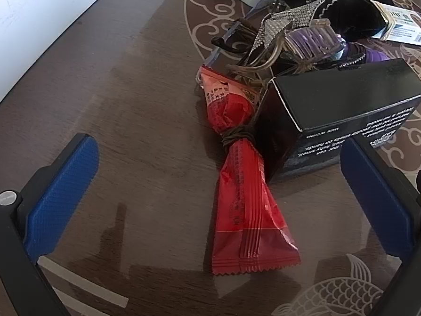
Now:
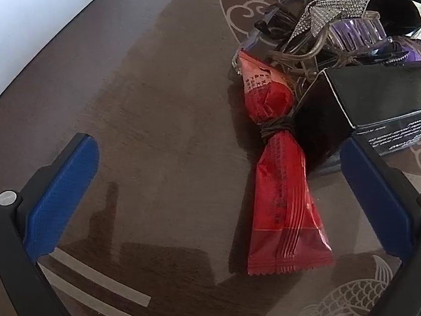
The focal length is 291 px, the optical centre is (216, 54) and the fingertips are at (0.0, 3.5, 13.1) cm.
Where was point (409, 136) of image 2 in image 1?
[374, 136]
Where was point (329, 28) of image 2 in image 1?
[286, 38]
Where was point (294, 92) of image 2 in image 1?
[254, 102]
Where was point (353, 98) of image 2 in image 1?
[301, 103]
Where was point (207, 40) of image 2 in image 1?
[174, 59]
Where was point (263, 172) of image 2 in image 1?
[225, 178]
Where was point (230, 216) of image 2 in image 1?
[199, 221]
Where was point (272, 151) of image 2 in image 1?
[232, 159]
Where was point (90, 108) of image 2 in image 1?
[68, 128]
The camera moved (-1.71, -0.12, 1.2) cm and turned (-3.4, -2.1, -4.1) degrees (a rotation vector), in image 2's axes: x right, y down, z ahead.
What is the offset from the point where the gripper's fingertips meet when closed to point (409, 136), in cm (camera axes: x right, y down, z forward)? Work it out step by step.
Match in image 1: (374, 136)
Lens distortion: too large to triangulate
Depth by eye ≈ 14.2 cm
Right of the camera ≈ 11.6 cm
Down from the camera ≈ 4.9 cm
From the fingertips = (right, down, depth) - fingertips = (11.6, 4.9, 14.2) - (0.0, 3.5, 13.1) = (11.6, 1.4, 1.1) cm
If I closed now, would that point be between the fingertips? no
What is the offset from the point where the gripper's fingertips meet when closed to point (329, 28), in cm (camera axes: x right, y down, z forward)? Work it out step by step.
Match in image 1: (286, 38)
Lens distortion: too large to triangulate
Depth by eye ≈ 16.2 cm
Right of the camera ≈ 6.7 cm
Down from the camera ≈ -1.5 cm
From the fingertips = (right, down, depth) - fingertips = (6.7, -1.5, 16.2) - (0.0, 3.5, 13.1) = (6.7, -5.0, 3.1) cm
If I closed now, would that point be between the fingertips? no
